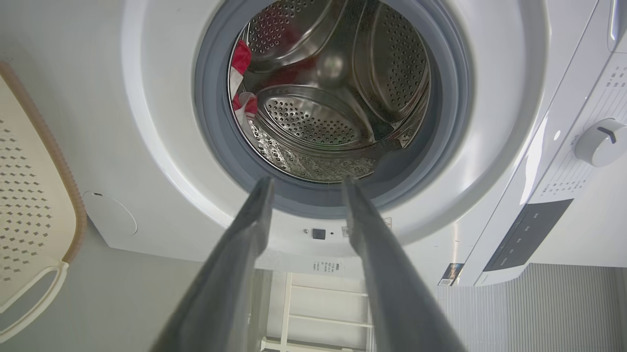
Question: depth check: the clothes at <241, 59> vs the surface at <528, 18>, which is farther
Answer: It would be the clothes at <241, 59>.

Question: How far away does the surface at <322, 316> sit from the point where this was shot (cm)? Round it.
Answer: Depth: 201 centimeters.

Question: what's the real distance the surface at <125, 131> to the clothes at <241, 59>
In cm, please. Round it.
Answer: Approximately 22 centimeters.

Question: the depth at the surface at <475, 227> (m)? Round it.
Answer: It's 0.36 meters away.

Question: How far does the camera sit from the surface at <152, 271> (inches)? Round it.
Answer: The depth is 26 inches.

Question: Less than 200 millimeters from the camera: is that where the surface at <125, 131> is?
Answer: nope

